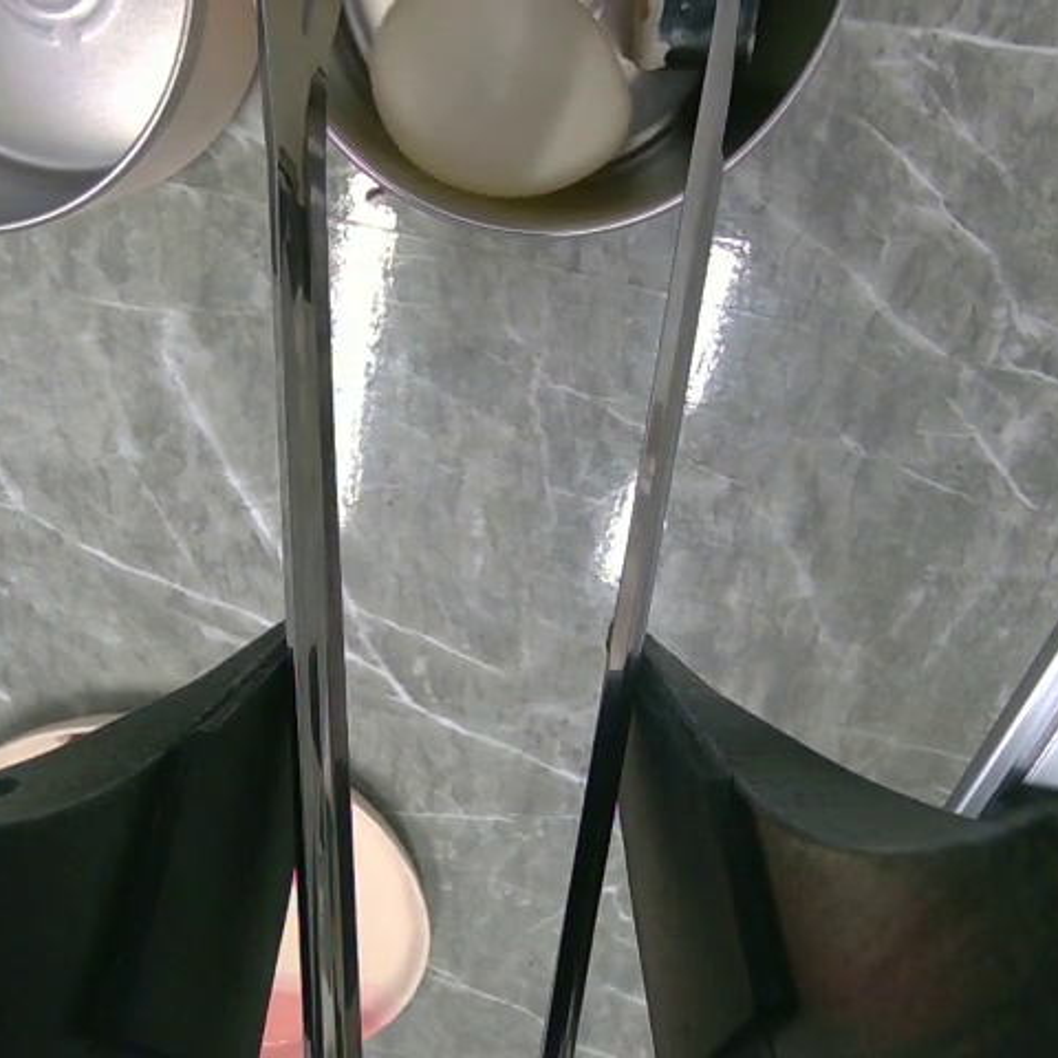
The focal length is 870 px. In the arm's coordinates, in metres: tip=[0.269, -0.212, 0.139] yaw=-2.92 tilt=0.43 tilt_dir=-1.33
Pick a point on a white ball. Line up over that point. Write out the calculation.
White ball: at (501, 93)
Spot straight below the gripper: (492, 409)
Error right in the picture ≈ 0.003 m
Error up in the picture ≈ 0.086 m
Picture right, in the arm's axes = (cos(yaw), sin(yaw)) = (cos(-2.92), sin(-2.92)) = (-0.976, -0.220)
Picture up, in the arm's axes = (-sin(yaw), cos(yaw)) = (0.220, -0.976)
Move = error right · picture right + error up · picture up = 0.003 · (-0.976, -0.220) + 0.086 · (0.220, -0.976) = (0.016, -0.085) m
Goal = tip + move = (0.269, -0.212) + (0.016, -0.085) = (0.285, -0.297) m
Distance to move = √(0.016² + (-0.085)²) = 0.086 m
Lined up to begin with (within 0.02 m)? 0.086 ≥ 0.02, so no
